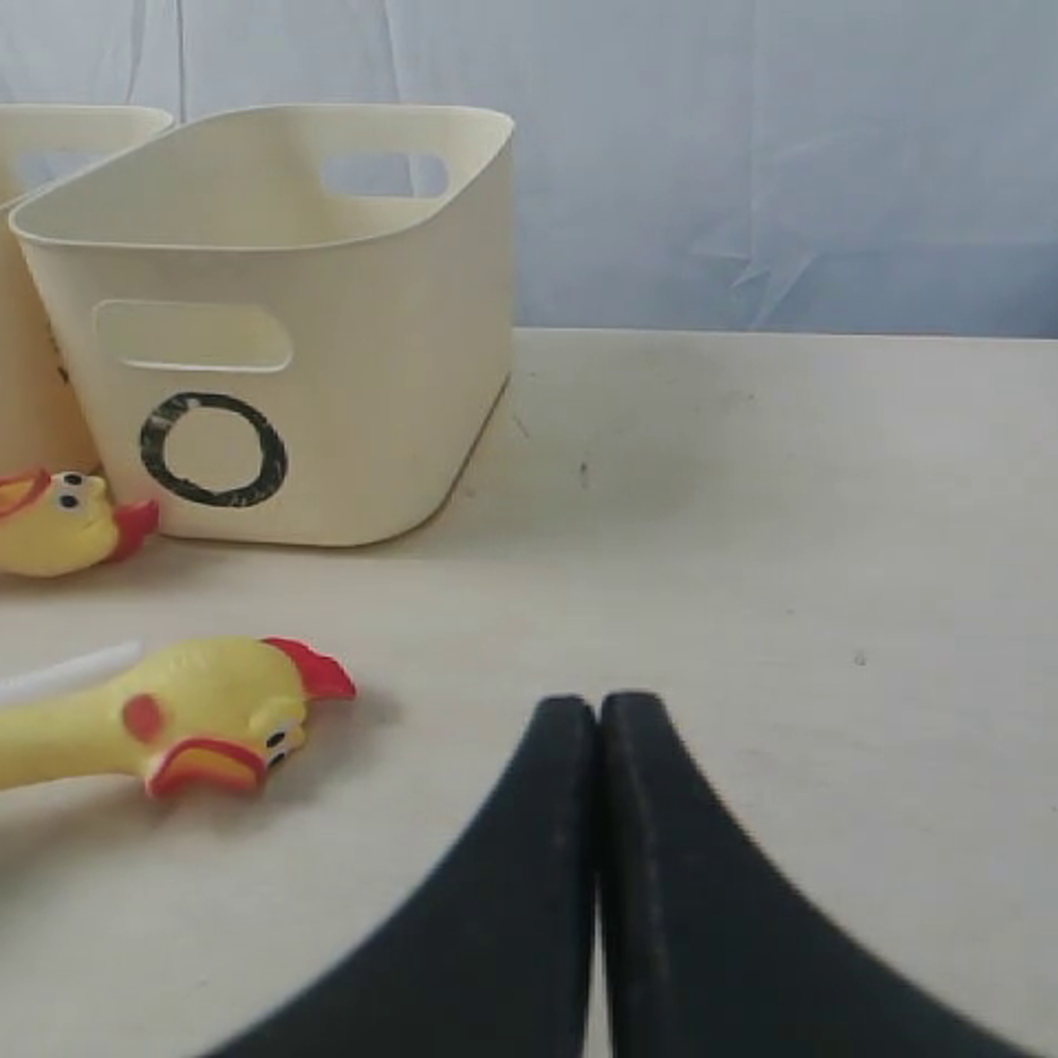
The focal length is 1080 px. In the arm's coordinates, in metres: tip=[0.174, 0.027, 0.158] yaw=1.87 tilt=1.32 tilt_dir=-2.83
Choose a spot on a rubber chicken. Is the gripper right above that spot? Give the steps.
Rubber chicken: pixel (40, 523)
Spot straight below the gripper: below the picture
Gap right in the picture ≈ -0.228 m
Gap up in the picture ≈ 0.279 m
Picture right, in the arm's axes = (cos(yaw), sin(yaw)) = (cos(1.87), sin(1.87)) = (-0.295, 0.956)
Picture up, in the arm's axes = (-sin(yaw), cos(yaw)) = (-0.956, -0.295)
Move = gap right × picture right + gap up × picture up = -0.228 × (-0.295, 0.956) + 0.279 × (-0.956, -0.295) = (-0.199, -0.300) m
Goal = tip + move = (0.174, 0.027) + (-0.199, -0.300) = (-0.025, -0.273) m
Length of the move = √((-0.199)² + (-0.300)²) = 0.360 m
Lined up (within 0.02 m)? 0.360 ≥ 0.02, so no
